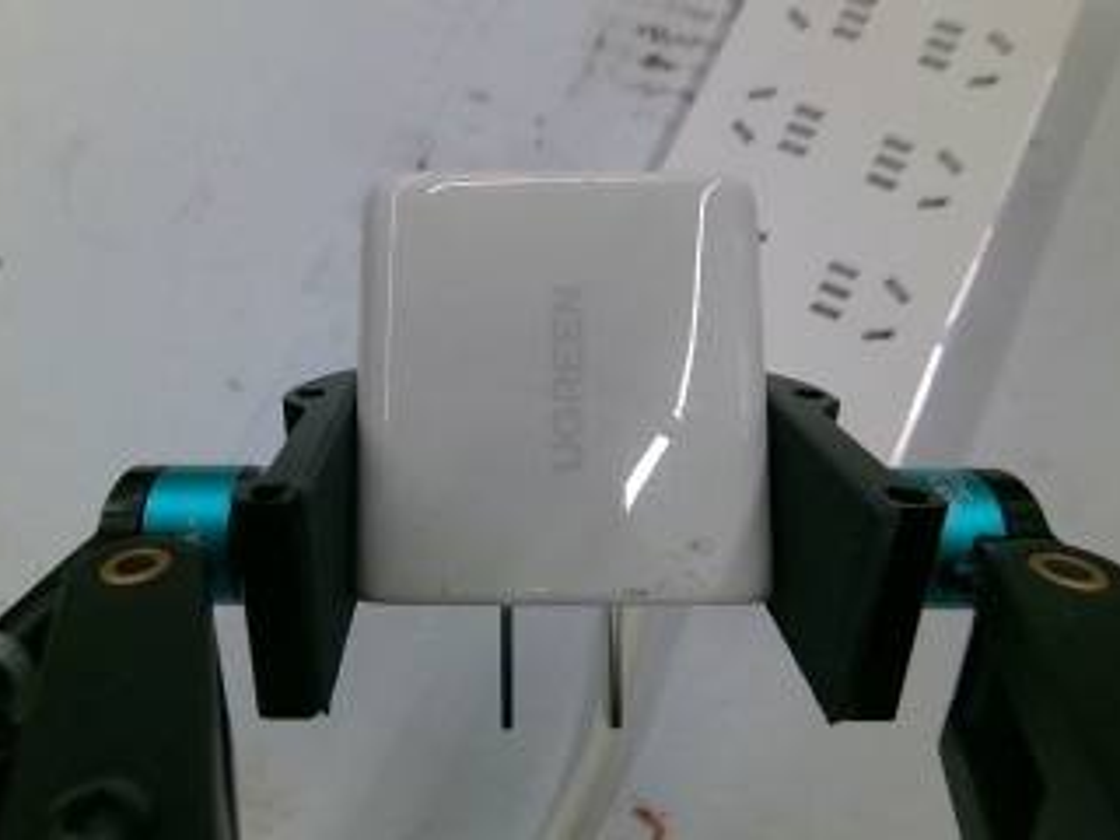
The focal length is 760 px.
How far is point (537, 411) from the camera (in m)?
0.092
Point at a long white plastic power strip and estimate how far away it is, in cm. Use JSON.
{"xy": [894, 113], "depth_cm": 20.8}
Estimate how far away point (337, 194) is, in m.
0.250
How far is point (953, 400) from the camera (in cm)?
21.2
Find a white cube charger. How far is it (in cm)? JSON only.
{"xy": [561, 376], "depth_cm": 9.2}
